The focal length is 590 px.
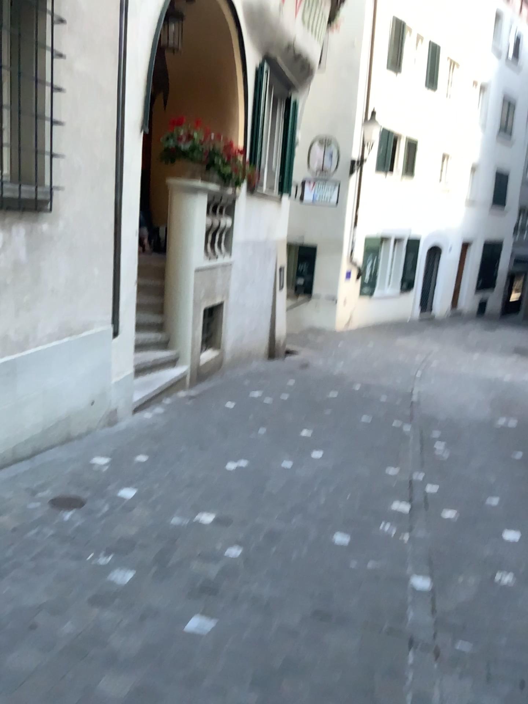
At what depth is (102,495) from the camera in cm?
323

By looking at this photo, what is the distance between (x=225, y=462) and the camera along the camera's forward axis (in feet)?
13.4

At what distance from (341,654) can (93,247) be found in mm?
3115

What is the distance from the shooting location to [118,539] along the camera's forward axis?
107 inches

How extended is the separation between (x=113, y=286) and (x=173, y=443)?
128 cm

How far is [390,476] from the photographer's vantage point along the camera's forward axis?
4.27 metres

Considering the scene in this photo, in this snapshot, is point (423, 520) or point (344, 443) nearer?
point (423, 520)

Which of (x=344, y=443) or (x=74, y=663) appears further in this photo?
(x=344, y=443)

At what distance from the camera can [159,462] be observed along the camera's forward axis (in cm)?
391

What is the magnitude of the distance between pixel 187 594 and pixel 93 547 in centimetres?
54

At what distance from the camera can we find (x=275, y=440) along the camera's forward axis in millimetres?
4820

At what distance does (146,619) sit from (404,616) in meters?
1.04

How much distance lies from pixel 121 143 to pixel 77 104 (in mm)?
619

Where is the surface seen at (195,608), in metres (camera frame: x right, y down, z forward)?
(-0.26, 1.01, 2.26)

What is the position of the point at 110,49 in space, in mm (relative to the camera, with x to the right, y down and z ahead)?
(-1035, -1996, 3980)

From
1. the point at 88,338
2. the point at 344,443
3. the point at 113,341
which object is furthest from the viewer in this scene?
the point at 344,443

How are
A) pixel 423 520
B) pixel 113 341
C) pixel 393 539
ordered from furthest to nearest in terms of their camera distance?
1. pixel 113 341
2. pixel 423 520
3. pixel 393 539

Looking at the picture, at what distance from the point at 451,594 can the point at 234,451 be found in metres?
2.07

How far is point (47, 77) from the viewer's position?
137 inches

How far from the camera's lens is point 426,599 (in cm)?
256

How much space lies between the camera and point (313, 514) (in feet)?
11.1

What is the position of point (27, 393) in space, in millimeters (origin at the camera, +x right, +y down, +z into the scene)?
(-1425, 296, 3557)
